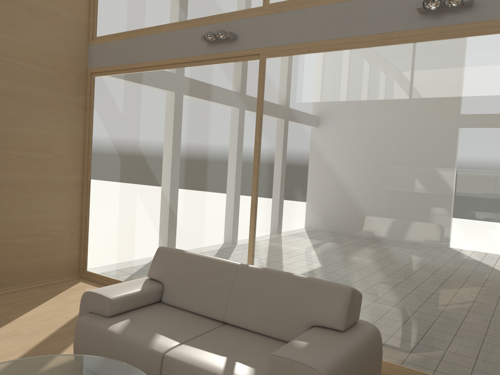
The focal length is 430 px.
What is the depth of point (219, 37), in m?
4.211
